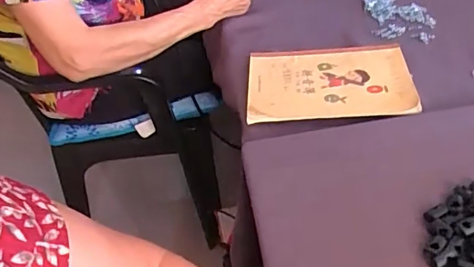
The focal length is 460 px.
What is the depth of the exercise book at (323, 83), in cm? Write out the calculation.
Edge pixels: (247, 89), (412, 78)
Physical size ≈ 21.9 cm
Apparent size = √((412 − 247)² + (89 − 78)²) = 165 px
Distance = focal length × physical size ÷ apparent size = 460 × 21.9 ÷ 165 = 61.1 cm
